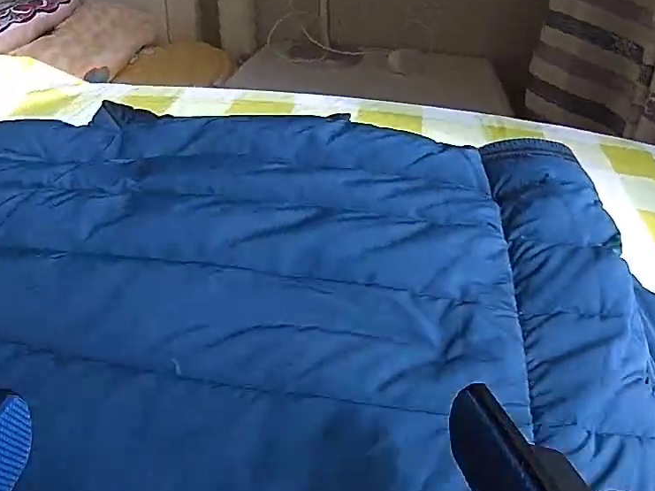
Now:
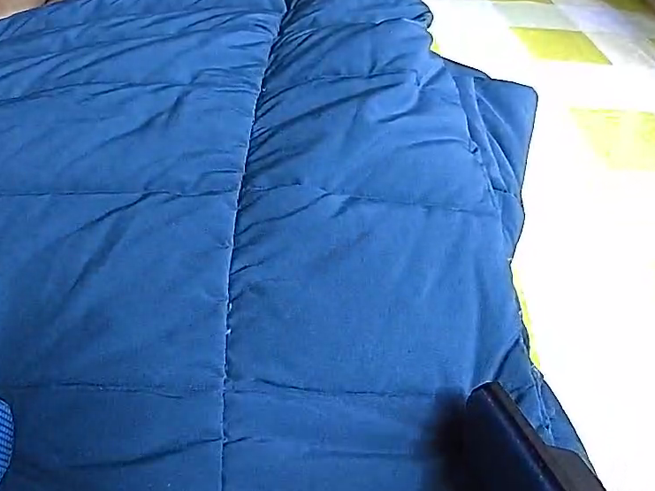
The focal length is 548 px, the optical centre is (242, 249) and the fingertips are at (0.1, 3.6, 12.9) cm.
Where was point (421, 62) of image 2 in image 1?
[631, 303]
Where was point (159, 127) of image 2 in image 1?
[459, 358]
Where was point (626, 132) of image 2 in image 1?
out of view
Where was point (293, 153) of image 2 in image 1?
[566, 395]
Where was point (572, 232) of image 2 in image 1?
out of view
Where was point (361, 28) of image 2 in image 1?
[586, 258]
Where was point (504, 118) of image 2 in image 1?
out of view
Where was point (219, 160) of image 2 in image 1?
[511, 393]
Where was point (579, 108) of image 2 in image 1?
out of view
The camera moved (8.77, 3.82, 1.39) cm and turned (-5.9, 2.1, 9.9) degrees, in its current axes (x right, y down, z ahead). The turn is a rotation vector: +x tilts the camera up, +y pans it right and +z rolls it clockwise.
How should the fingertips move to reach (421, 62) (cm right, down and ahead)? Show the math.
Match in image 1: (631, 303)
Lens distortion: too large to triangulate
Estimated depth ~ 16.7 cm
Right of the camera ~ 5.9 cm
Down from the camera ~ -6.2 cm
Offset = (right, down, depth) - fingertips = (5.9, -6.2, 16.7) - (0.1, 3.6, 12.9) = (5.8, -9.8, 3.8) cm
Between the fingers? no
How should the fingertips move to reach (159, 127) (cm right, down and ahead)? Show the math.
Match in image 1: (459, 358)
Lens distortion: noticeable, but triangulation still works here
Corrected for the turn = (459, 358) rotated by (5.9, -2.1, -9.9) degrees = (444, 263)
Disparity in x = 444 - 159 = 285 px
Pixels from centre = 444 - 242 = 202 px
Depth = (focal length * move right - pixels from centre * move ahead) / disparity = (548 * 8.77 - 202 * 1.39) / 285 = (4805.96 - 280.78) / 285 = 4525.18 / 285 = 15.9 cm
Right of the camera = (x - centre x) * depth / focal length = (159 - 242) * 15.9 / 548 = -2.4 cm
Down from the camera = (y - centre y) * depth / focal length = (127 - 249) * 15.9 / 548 = -3.5 cm
Offset = (right, down, depth) - fingertips = (-2.4, -3.5, 15.9) - (0.1, 3.6, 12.9) = (-2.5, -7.1, 3.0) cm
Between the fingers? no
